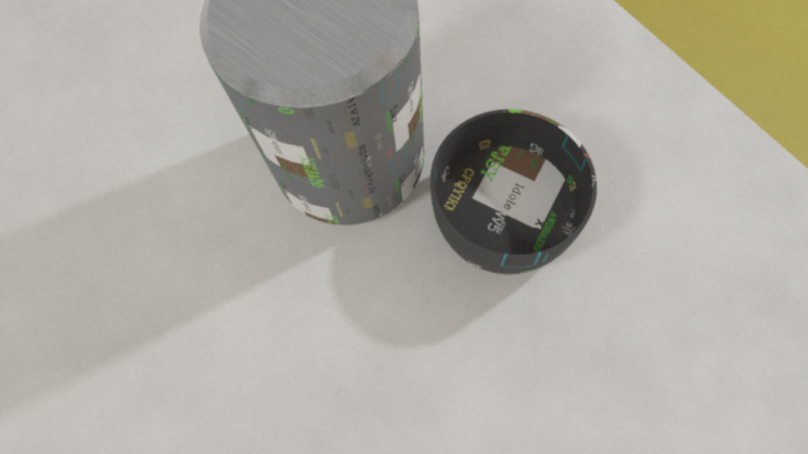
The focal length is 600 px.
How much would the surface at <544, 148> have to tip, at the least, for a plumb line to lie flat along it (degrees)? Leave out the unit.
8
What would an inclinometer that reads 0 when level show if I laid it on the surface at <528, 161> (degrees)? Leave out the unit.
0
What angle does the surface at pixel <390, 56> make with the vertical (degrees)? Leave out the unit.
45
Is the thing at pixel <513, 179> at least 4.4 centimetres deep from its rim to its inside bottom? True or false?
False
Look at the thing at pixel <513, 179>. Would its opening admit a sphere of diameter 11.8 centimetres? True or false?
False
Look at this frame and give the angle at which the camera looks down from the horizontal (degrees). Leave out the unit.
68
